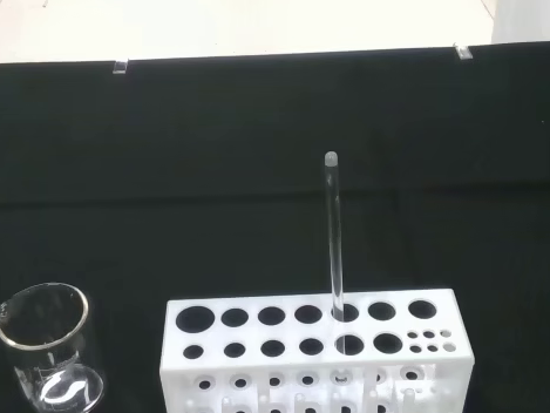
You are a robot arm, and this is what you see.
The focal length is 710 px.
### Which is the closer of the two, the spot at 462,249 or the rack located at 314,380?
the rack located at 314,380

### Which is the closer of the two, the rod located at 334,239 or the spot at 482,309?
the rod located at 334,239

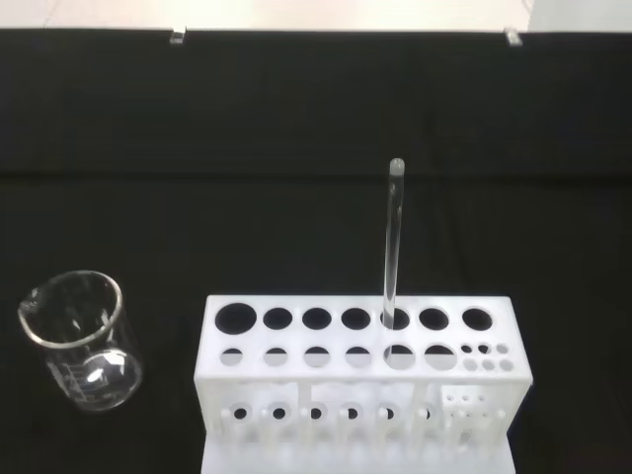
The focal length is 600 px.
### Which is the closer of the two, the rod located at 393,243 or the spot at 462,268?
the rod located at 393,243

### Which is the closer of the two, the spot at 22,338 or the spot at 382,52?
the spot at 22,338

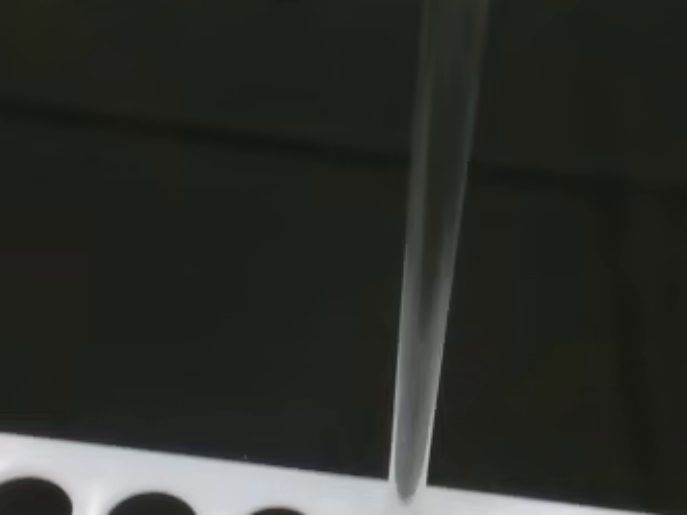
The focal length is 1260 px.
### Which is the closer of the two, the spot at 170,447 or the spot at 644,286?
the spot at 170,447

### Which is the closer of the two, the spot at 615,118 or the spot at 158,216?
the spot at 158,216

